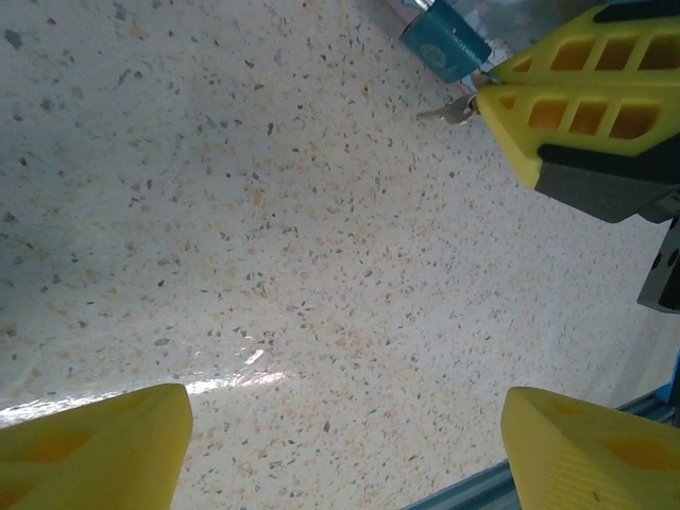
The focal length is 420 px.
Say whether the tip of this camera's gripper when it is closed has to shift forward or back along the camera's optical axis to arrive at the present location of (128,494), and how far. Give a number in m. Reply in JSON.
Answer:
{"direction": "back", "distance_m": 0.024}

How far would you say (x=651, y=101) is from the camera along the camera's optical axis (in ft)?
0.36

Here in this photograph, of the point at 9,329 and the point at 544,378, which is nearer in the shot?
the point at 9,329

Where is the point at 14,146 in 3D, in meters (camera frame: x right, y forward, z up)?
(-0.084, 0.106, 0.028)

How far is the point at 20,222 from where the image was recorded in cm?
10.9

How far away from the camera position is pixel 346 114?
0.17 meters

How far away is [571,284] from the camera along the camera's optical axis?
1.044 ft

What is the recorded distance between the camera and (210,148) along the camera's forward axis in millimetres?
136

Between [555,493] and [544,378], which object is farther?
[544,378]

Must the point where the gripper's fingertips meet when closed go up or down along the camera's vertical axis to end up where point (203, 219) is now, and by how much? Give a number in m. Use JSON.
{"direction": "up", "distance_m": 0.046}

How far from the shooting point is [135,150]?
0.12 m

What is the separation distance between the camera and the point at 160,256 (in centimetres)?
13.2

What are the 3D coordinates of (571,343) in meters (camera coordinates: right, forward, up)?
(0.191, 0.339, -0.074)

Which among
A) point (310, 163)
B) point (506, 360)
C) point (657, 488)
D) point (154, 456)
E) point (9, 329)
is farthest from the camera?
point (506, 360)

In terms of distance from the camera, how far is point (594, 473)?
0.200 feet

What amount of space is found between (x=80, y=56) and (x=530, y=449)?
14.5 centimetres

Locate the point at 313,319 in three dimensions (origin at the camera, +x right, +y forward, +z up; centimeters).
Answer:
(-1.1, 17.4, -2.7)

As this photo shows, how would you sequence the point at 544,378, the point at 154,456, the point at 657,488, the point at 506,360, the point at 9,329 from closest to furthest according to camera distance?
the point at 657,488, the point at 154,456, the point at 9,329, the point at 506,360, the point at 544,378

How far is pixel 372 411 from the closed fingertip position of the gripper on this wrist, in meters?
0.12

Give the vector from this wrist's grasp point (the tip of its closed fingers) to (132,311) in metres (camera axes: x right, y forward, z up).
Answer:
(-0.067, 0.037, 0.016)

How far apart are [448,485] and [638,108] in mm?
239

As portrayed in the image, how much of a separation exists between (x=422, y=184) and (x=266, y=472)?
14.6 cm

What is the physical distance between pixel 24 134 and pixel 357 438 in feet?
0.59

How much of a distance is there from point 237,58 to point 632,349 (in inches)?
19.24

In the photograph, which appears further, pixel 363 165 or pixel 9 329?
pixel 363 165

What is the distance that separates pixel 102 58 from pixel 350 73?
8.8 cm

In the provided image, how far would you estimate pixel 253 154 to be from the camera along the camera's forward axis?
14.5 centimetres
